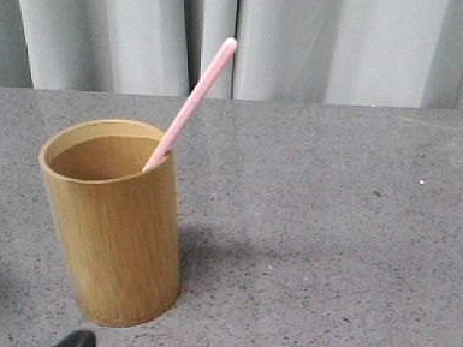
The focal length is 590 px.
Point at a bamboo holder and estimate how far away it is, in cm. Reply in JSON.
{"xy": [116, 210], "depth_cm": 36.3}
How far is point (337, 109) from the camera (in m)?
0.718
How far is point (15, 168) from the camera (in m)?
0.584
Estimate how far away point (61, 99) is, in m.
0.704
